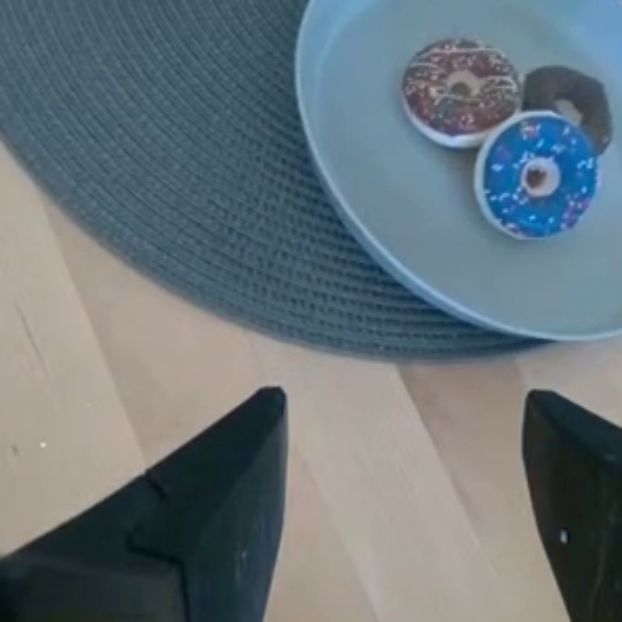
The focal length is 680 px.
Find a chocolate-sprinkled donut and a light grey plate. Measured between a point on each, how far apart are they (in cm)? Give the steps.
Chocolate-sprinkled donut: pixel (461, 78), depth ≈ 27.6 cm
Light grey plate: pixel (576, 286), depth ≈ 28.0 cm
Gap in the image plane ≈ 9.7 cm
Depth gap = 28.0 - 27.6 = 0.4 cm
Distance = √(gap in the image plane² + depth gap²) = √(9.7² + 0.4²) = 9.7 cm
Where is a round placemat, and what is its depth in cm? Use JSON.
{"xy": [120, 34], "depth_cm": 26.0}
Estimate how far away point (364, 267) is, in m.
0.259
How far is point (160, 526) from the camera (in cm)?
6.4
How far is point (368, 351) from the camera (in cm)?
24.7
